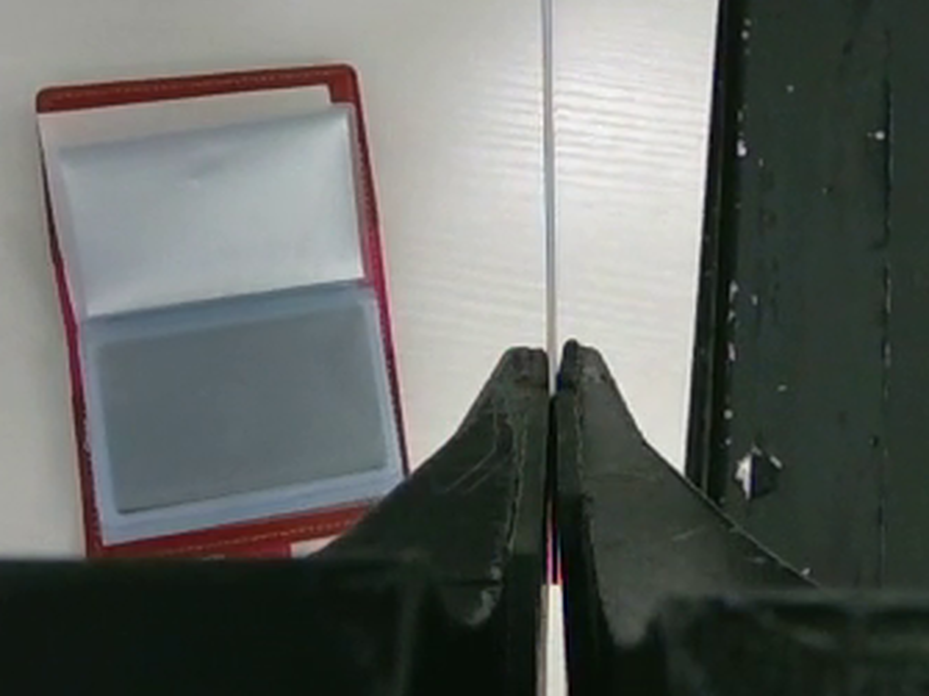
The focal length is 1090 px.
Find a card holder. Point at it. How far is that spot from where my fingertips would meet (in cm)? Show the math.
Where the fingertips would meet: at (556, 377), depth ≈ 14.9 cm
Card holder: at (212, 201), depth ≈ 34.8 cm
Ahead = object depth - fingertip depth = 34.8 - 14.9 = 19.9 cm
Right of the fingertips ≈ -10.9 cm
Down from the fingertips ≈ -3.1 cm
Total distance = √(ahead² + right² + down²) = √(19.9² + (-10.9)² + (-3.1)²) = 22.9 cm
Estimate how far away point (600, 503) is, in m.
0.091
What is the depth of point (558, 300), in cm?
39.0
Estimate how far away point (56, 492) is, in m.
0.344
